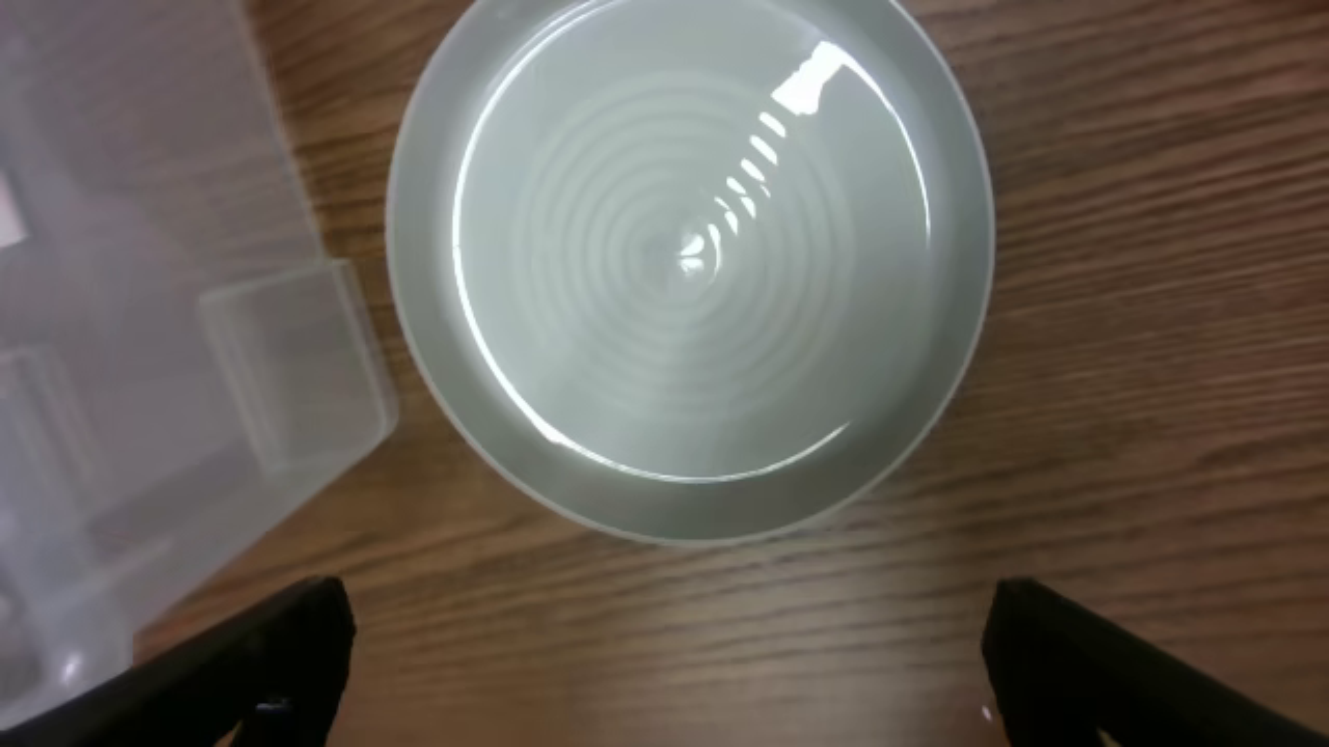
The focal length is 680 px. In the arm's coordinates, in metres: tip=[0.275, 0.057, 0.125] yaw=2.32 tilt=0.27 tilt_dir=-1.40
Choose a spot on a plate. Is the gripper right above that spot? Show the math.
Plate: pixel (690, 194)
Where the gripper would land: (754, 367)
Gap right in the image ≈ -0.022 m
Gap up in the image ≈ 0.054 m
Image right, in the arm's axes = (cos(yaw), sin(yaw)) = (cos(2.32), sin(2.32)) = (-0.681, 0.732)
Image up, in the arm's axes = (-sin(yaw), cos(yaw)) = (-0.732, -0.681)
Move = gap right × image right + gap up × image up = -0.022 × (-0.681, 0.732) + 0.054 × (-0.732, -0.681) = (-0.025, -0.053) m
Target = tip + move = (0.275, 0.057) + (-0.025, -0.053) = (0.250, 0.004) m
Length of the move = √((-0.025)² + (-0.053)²) = 0.059 m
Lined up (within 0.02 m)? 0.059 ≥ 0.02, so no
